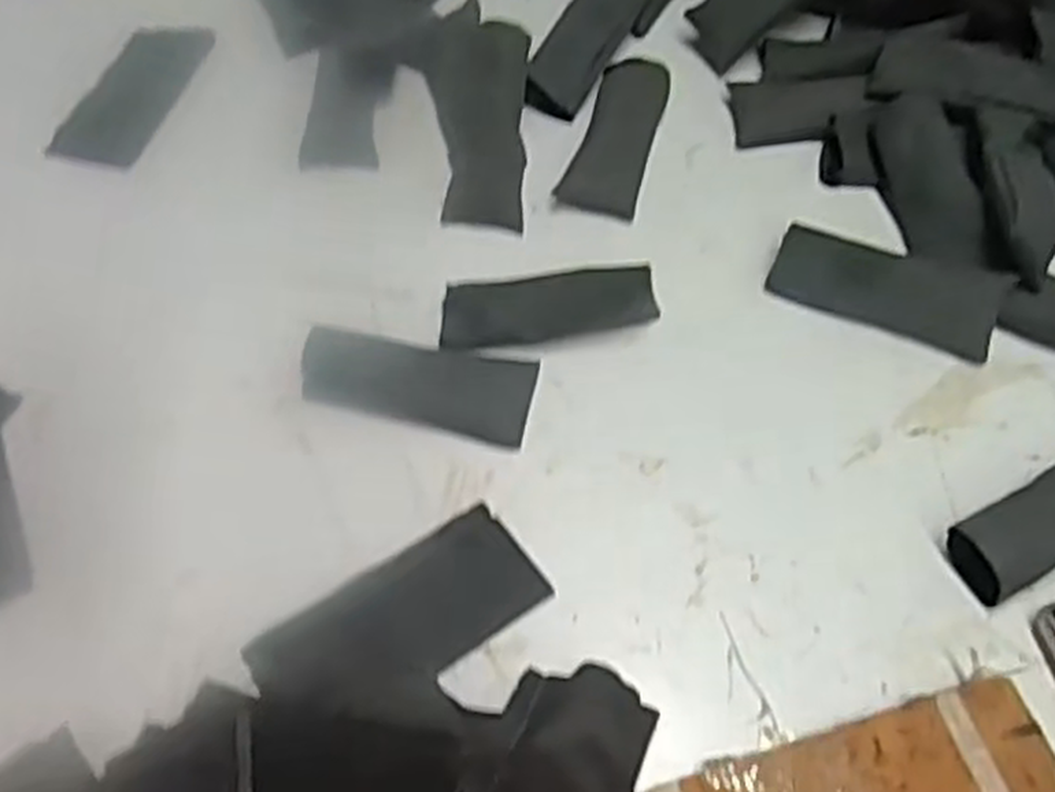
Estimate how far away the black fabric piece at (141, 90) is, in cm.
60.9
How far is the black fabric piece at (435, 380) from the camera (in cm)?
47.5
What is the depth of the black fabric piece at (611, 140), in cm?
55.0
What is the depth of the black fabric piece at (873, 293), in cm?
48.8
